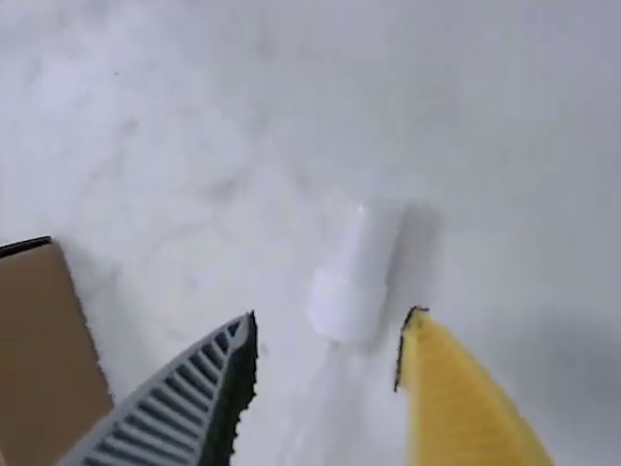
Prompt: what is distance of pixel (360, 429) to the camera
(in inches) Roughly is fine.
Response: 7 in

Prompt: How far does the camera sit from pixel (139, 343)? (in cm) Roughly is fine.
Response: 23 cm

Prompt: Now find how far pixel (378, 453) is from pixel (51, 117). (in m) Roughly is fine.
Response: 0.18 m

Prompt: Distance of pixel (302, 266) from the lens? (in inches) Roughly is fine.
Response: 7 in

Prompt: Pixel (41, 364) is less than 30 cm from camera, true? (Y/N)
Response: Y

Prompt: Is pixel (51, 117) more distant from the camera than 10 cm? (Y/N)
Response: Y

